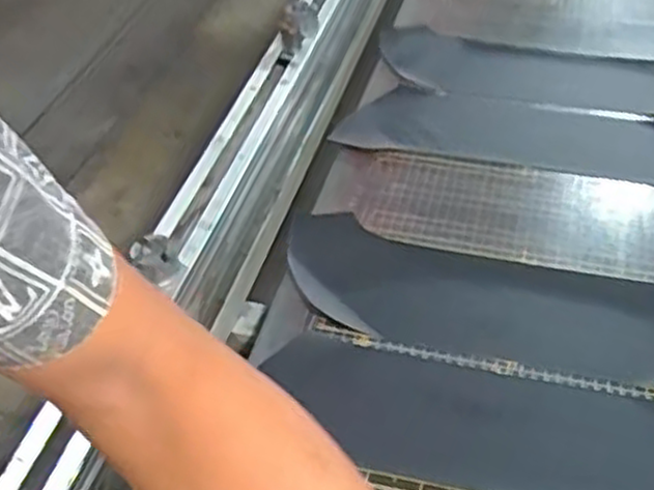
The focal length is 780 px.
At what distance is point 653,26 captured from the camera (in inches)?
42.50

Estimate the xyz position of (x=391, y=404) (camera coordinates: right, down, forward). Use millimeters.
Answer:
(52, 129, 617)

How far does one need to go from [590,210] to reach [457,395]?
26.5cm

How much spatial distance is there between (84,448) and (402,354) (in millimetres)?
258

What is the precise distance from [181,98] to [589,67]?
1331 mm

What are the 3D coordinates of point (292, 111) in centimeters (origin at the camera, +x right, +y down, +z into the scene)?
(-3.8, -14.9, 89.3)

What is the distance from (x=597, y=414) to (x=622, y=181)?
29.3cm

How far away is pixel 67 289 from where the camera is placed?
286mm

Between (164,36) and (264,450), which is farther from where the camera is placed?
(164,36)

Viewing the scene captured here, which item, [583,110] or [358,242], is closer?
[358,242]

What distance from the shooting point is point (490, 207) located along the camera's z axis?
774mm

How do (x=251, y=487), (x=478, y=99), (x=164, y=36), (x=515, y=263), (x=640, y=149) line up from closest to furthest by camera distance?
1. (x=251, y=487)
2. (x=515, y=263)
3. (x=640, y=149)
4. (x=478, y=99)
5. (x=164, y=36)

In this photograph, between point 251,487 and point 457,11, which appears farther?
point 457,11

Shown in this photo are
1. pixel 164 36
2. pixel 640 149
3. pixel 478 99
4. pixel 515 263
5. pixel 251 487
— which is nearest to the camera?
pixel 251 487

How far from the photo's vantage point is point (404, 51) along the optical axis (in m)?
0.970

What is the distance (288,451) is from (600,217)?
0.529 metres

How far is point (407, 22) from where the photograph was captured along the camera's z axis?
1039 millimetres

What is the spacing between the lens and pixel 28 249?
10.78 inches

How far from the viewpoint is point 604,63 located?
0.951 meters

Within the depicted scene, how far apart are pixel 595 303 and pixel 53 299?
1.669 feet

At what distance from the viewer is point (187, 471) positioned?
0.315 m

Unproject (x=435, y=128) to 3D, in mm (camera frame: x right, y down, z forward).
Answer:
(121, -128, 869)

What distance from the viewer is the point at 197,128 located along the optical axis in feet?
6.774
